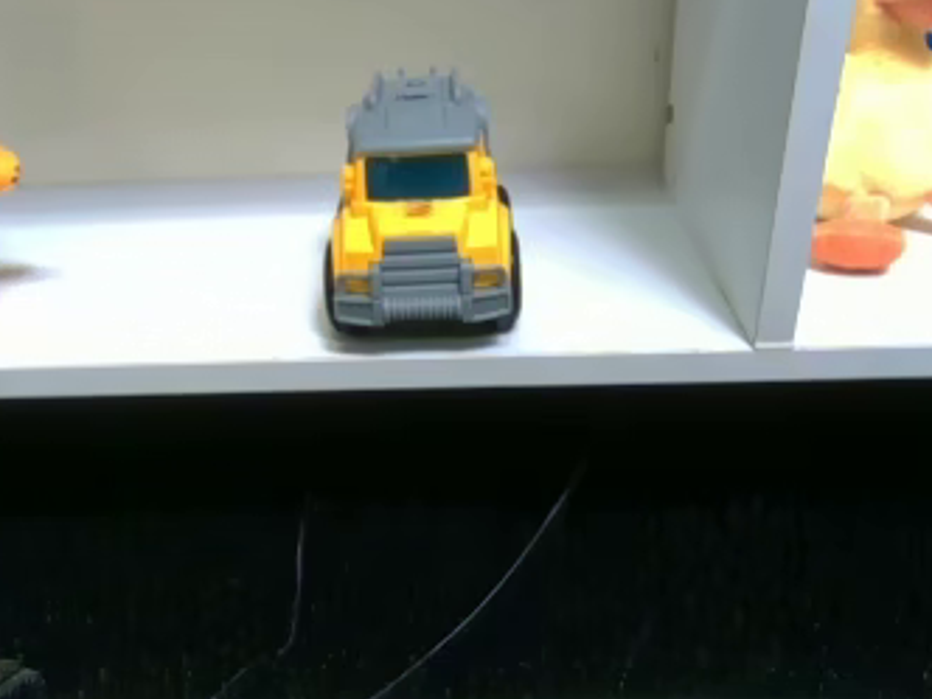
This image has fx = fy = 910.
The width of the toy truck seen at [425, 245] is 5 cm.
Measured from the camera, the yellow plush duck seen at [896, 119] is 33 cm away.
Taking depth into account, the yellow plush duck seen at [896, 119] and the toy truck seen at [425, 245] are 19 cm apart.
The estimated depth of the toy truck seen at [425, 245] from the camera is 27 cm.
